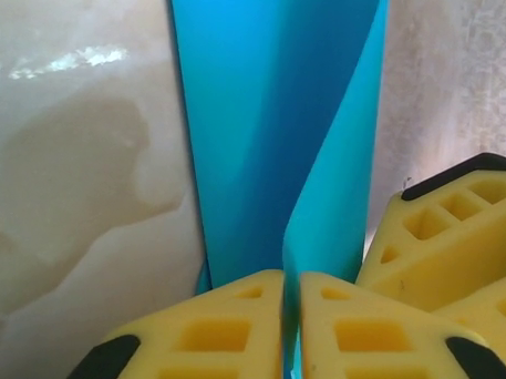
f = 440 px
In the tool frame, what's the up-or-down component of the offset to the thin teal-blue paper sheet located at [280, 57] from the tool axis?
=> up: 42 millimetres
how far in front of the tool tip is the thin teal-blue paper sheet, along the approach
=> 34 millimetres
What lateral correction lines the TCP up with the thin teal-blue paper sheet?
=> left: 3 millimetres
